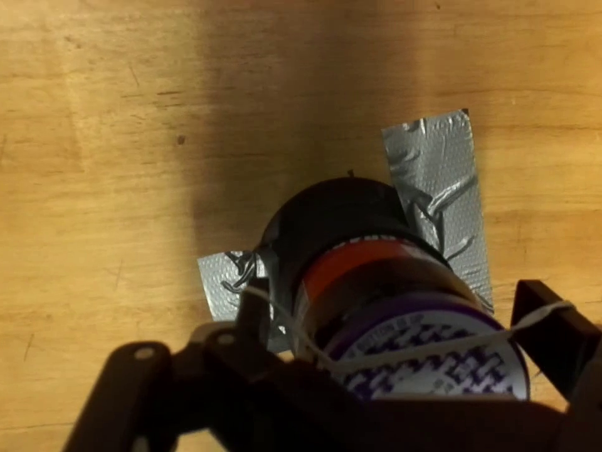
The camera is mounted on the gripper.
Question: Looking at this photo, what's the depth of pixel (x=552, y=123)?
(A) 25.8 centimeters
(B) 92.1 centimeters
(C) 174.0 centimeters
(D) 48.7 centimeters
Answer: (A) 25.8 centimeters

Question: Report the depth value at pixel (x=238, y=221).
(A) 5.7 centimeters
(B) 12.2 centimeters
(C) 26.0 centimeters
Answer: (C) 26.0 centimeters

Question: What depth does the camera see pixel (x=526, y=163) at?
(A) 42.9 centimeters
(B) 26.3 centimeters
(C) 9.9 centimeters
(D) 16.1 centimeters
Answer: (B) 26.3 centimeters

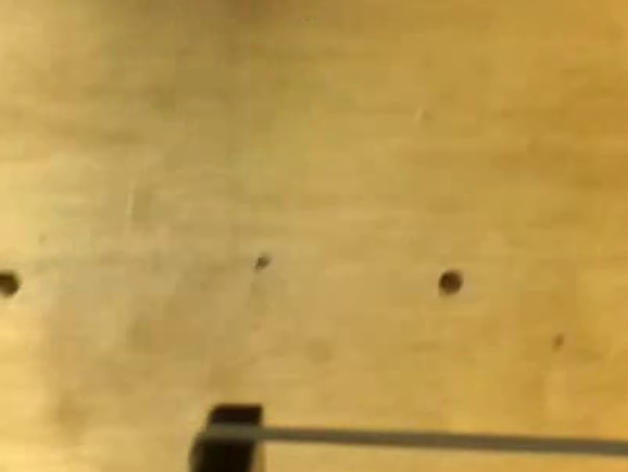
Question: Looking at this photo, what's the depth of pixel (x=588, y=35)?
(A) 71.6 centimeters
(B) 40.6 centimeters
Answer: (B) 40.6 centimeters

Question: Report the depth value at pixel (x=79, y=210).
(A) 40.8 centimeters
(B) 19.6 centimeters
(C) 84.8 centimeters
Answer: (A) 40.8 centimeters

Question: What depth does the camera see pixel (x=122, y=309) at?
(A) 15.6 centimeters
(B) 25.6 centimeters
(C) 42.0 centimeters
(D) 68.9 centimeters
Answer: (C) 42.0 centimeters

